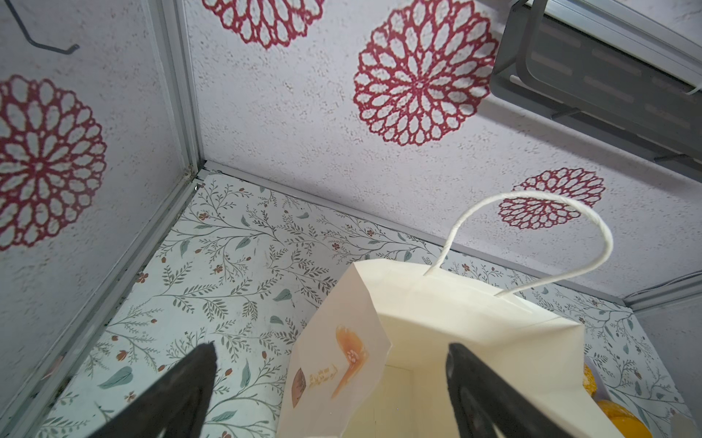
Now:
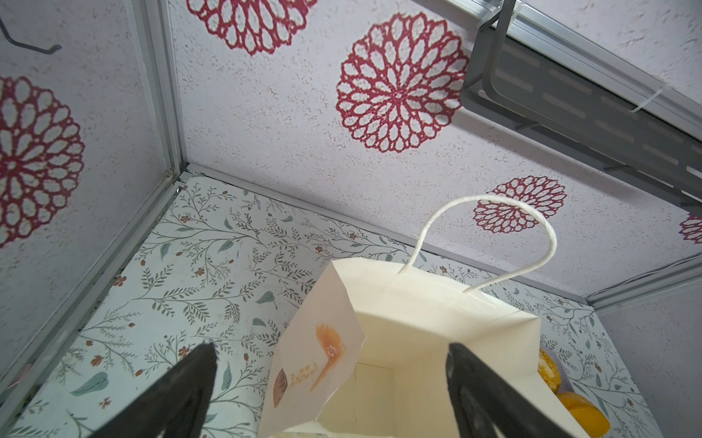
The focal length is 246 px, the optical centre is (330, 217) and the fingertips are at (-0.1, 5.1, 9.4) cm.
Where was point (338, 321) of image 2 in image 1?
[360, 326]
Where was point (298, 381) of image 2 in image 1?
[317, 382]
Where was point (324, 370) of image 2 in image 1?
[346, 375]
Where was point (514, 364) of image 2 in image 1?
[554, 374]
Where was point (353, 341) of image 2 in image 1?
[377, 348]
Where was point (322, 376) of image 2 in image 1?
[344, 382]
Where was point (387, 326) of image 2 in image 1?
[409, 329]
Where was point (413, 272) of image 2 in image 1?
[440, 274]
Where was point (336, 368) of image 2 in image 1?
[359, 374]
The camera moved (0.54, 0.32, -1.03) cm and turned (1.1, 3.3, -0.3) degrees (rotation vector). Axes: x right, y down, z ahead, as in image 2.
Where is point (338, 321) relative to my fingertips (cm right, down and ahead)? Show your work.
Same point in image 1: (360, 326)
Lens distortion: small
With the camera's turn undone = (360, 326) rotated by (-1.1, -3.3, 0.3) degrees = (345, 331)
Disparity in y = 331 - 321 = 10 px
Pixels from centre = 331 - 217 = 114 px
Depth = (focal length × move down - pixels from centre × move ahead) / disparity = (246 × 0.32 - 114 × (-1.03)) / 10 = (78.72 - (-117.42)) / 10 = 196.14 / 10 = 19.6 cm
Right of the camera ≈ 0.6 cm
Down from the camera ≈ 7.8 cm
Offset = (right, down, depth) - fingertips = (0.6, 7.8, 19.6) - (-0.1, 5.1, 9.4) = (0.7, 2.7, 10.2) cm
Between the fingers? no
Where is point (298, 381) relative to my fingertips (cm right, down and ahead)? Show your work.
Same point in image 1: (317, 382)
Lens distortion: small
With the camera's turn undone = (317, 382) rotated by (-1.1, -3.3, 0.3) degrees = (302, 390)
Disparity in y = 390 - 381 = 9 px, too small to triangulate
Estimated depth ≈ 23.5 cm
Right of the camera ≈ -3.0 cm
Down from the camera ≈ 14.7 cm
Offset = (right, down, depth) - fingertips = (-3.0, 14.7, 23.5) - (-0.1, 5.1, 9.4) = (-2.9, 9.6, 14.1) cm
Between the fingers? no
